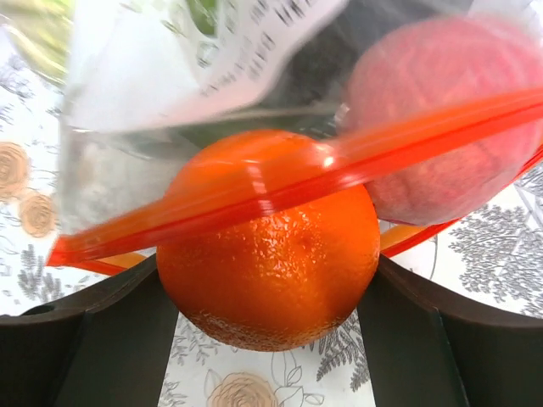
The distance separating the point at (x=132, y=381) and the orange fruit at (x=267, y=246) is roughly 5 cm.
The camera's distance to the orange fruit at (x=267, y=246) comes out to 9 cm.
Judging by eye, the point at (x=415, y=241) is 17 cm from the camera.
